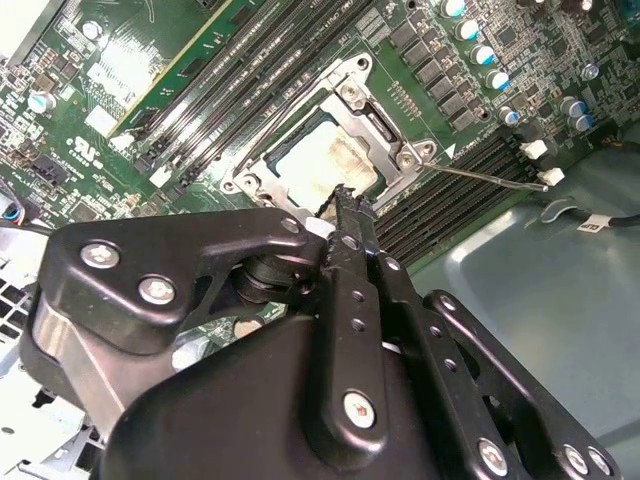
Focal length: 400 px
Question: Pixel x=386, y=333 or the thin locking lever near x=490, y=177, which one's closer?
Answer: Pixel x=386, y=333.

